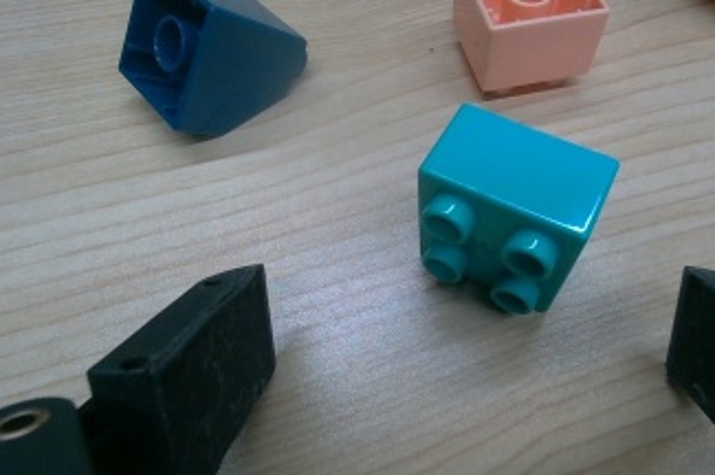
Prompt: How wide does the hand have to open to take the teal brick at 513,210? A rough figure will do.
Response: roughly 3 centimeters

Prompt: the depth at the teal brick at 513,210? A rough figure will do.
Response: Roughly 8 centimeters.

